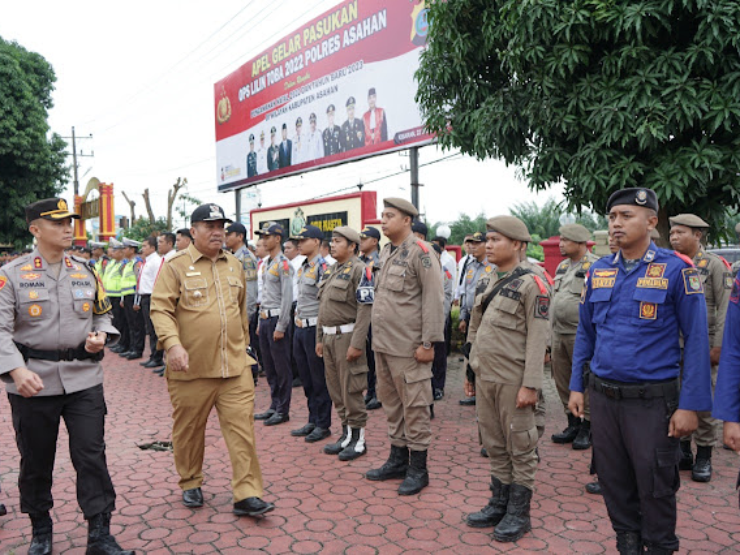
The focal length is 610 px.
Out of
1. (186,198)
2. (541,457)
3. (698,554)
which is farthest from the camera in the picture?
(186,198)

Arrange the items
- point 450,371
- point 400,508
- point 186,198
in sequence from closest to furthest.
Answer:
point 400,508
point 450,371
point 186,198

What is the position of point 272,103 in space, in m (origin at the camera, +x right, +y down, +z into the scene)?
(-3.23, -5.79, 20.27)

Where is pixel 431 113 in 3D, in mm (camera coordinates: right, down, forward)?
(719, -1905, 7140)

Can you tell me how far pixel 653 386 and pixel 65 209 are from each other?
11.1 ft

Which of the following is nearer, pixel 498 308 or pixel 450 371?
pixel 498 308

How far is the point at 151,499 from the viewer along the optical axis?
173 inches

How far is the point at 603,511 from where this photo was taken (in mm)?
4136

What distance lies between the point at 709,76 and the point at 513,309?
3248 mm

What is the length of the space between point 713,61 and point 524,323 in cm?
297

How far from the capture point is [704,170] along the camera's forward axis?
5.38 metres

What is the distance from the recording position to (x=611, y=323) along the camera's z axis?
10.5 ft

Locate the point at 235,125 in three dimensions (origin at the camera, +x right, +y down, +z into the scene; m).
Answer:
(-5.10, -5.73, 22.96)

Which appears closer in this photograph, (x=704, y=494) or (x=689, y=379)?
(x=689, y=379)

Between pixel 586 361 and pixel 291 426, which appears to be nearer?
pixel 586 361

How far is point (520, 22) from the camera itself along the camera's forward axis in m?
5.62

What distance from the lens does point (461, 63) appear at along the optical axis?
656 centimetres

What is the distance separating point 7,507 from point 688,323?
178 inches

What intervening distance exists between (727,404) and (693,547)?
1345 millimetres

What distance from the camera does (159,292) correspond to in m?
4.00

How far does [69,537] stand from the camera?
379 cm

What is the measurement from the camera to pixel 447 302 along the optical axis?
24.9ft

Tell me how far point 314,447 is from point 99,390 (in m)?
2.47
